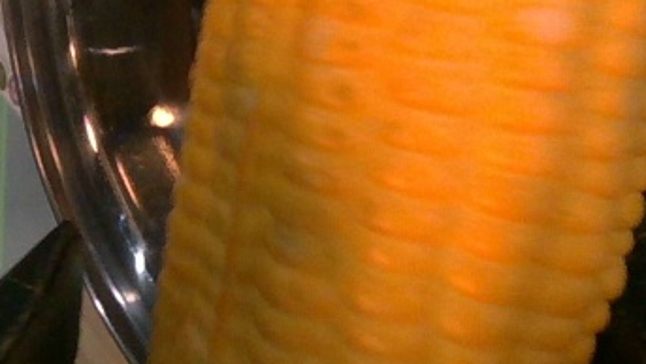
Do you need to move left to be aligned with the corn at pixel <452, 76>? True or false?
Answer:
False
